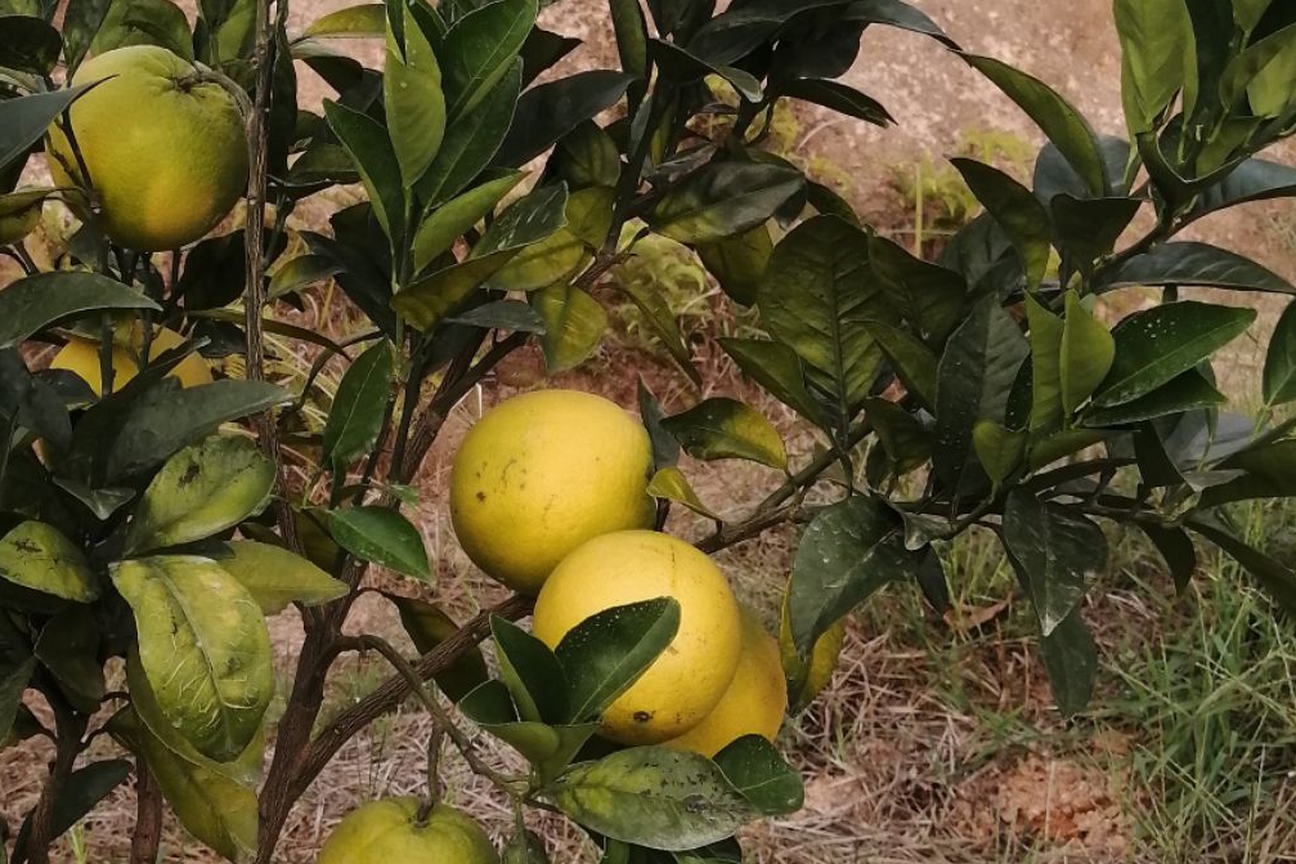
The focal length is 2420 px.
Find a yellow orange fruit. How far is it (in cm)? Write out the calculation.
Location: (547, 482)
Edge pixels: (461, 541), (638, 422)
Size in pixels = sqrt((638 - 461)^2 + (541 - 422)^2) = 213 px
Real size ≈ 7.1 cm
Distance = focal length * real size / size in pixels = 2420 * 7.1 / 213 = 80.7 cm
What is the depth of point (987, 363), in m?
0.787
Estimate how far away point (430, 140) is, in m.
0.766
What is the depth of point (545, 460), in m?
0.795
